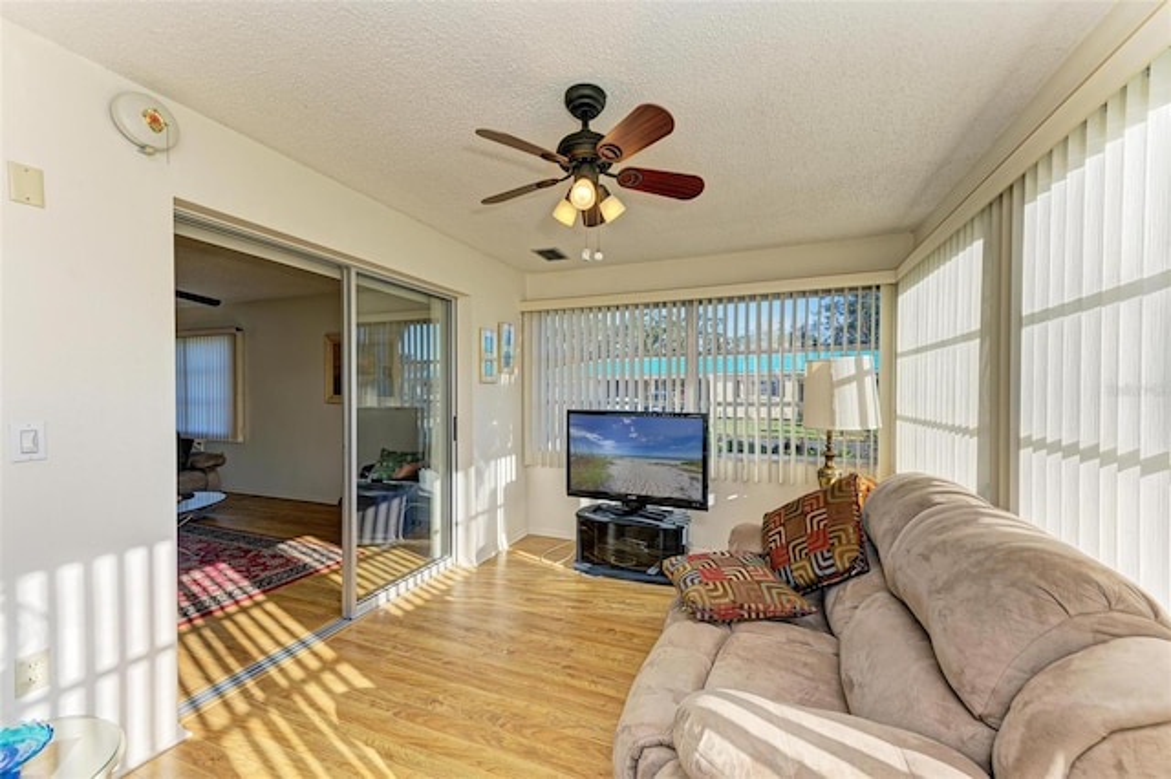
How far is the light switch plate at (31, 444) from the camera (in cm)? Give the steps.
Endpoints: (28, 422), (28, 461)
Physical size: about 12.2 cm
Size in pixels = 461 - 422 = 39 px
Focal length: about 490 px
Distance from the camera = focal length * physical size / size in pixels = 490 * 12.2 / 39 = 153.3 cm
